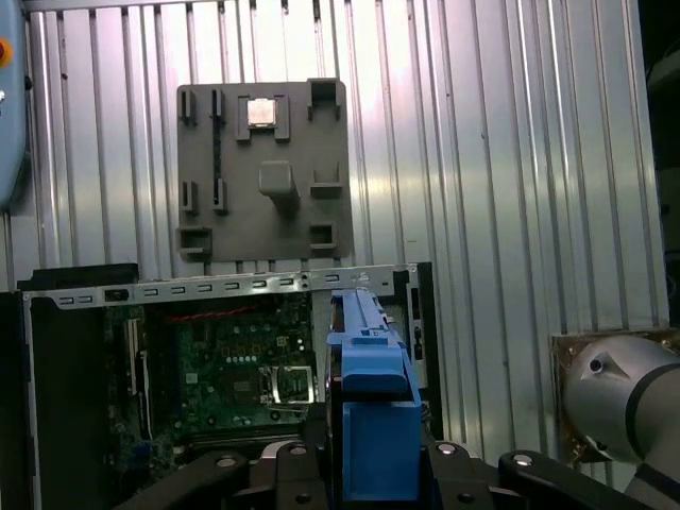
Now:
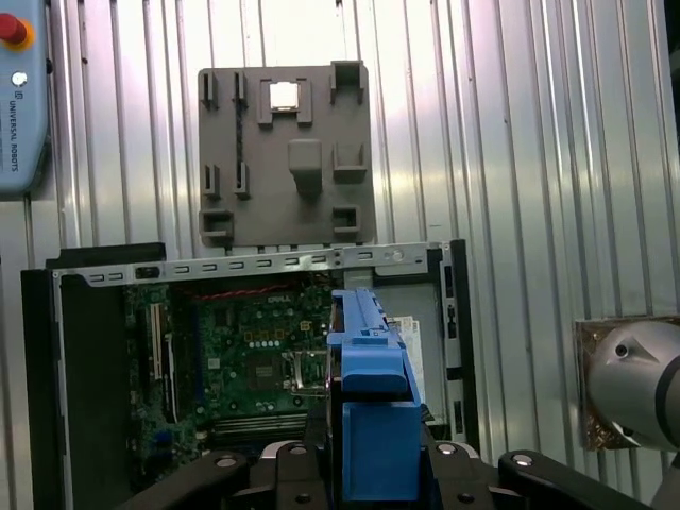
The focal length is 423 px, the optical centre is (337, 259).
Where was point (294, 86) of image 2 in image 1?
[272, 103]
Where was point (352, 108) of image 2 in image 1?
[329, 124]
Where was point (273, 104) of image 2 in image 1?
[251, 121]
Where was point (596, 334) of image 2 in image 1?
[572, 348]
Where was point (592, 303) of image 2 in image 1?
[568, 318]
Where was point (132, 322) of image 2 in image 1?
[110, 337]
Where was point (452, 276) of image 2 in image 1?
[418, 298]
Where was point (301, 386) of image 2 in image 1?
[278, 400]
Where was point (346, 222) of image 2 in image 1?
[324, 238]
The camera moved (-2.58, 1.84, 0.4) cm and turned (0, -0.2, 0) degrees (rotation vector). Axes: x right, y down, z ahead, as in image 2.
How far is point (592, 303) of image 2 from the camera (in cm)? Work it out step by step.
Same point in image 1: (568, 318)
Lens distortion: small
Corrected for the turn = (568, 318) rotated by (0, 0.2, 0) degrees = (570, 318)
Parallax in x = 570 − 592 = -22 px
Pixels from centre = 570 − 337 = 233 px
Depth = (focal length × move right − pixels from centre × move ahead) ÷ parallax = (423 × (-2.58) − 233 × 0.4) ÷ (-22) = (-1091.34 − 93.2) ÷ (-22) = -1184.54 ÷ (-22) = 53.8 cm
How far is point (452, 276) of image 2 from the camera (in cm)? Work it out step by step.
Same point in image 1: (418, 298)
Lens distortion: small
Corrected for the turn = (418, 298) rotated by (0, 0.2, 0) degrees = (420, 298)
Parallax in x = 420 − 452 = -32 px
Pixels from centre = 420 − 337 = 83 px
Depth = (focal length × move right − pixels from centre × move ahead) ÷ parallax = (423 × (-2.58) − 83 × 0.4) ÷ (-32) = (-1091.34 − 33.2) ÷ (-32) = -1124.54 ÷ (-32) = 35.1 cm
